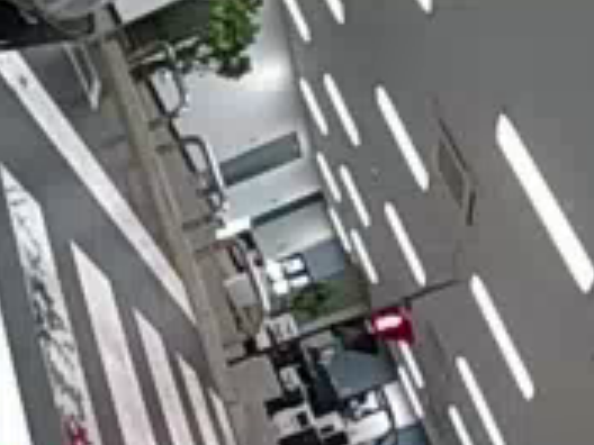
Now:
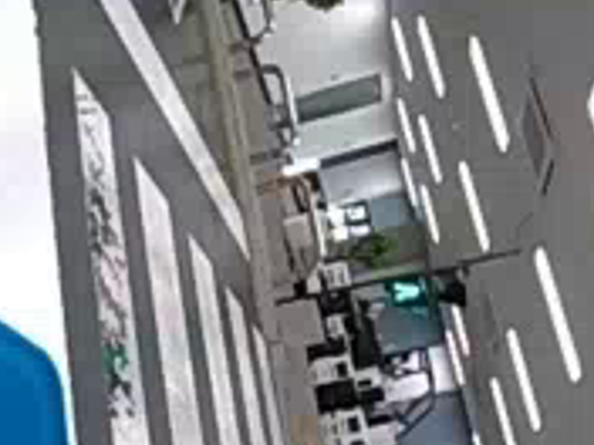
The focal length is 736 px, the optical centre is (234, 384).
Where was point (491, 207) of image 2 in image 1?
[421, 243]
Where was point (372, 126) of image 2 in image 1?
[297, 181]
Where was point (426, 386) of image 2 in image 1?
[387, 423]
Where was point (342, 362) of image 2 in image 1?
[302, 412]
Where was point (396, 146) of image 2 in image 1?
[322, 197]
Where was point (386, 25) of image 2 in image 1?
[295, 86]
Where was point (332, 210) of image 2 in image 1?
[270, 266]
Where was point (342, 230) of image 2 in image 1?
[282, 284]
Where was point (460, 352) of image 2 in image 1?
[415, 385]
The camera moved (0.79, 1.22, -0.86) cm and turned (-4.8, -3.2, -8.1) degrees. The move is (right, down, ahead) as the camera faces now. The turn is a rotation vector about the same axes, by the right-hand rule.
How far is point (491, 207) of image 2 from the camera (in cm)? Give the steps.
In image 1: (421, 243)
Lens distortion: small
Without the rotation = (421, 243) rotated by (4.8, 3.2, 8.1) degrees = (492, 207)
Disparity in x = 492 - 491 = 1 px, too small to triangulate
Depth ≈ 750.6 cm
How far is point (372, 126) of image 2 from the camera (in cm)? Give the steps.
In image 1: (297, 181)
Lens distortion: small
Without the rotation = (297, 181) rotated by (4.8, 3.2, 8.1) degrees = (374, 126)
Disparity in x = 374 - 372 = 2 px, too small to triangulate
Depth ≈ 816.4 cm
